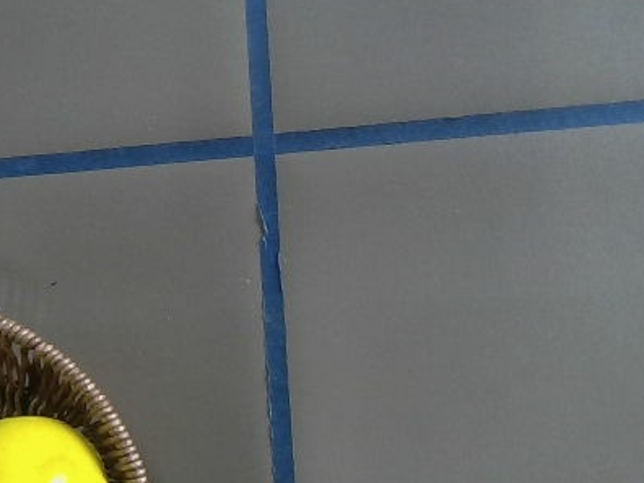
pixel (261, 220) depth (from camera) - 0.36 m
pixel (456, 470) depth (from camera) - 0.35 m
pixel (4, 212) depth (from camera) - 0.37 m
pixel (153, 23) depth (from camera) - 0.37 m
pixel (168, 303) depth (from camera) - 0.36 m
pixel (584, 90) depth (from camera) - 0.36 m
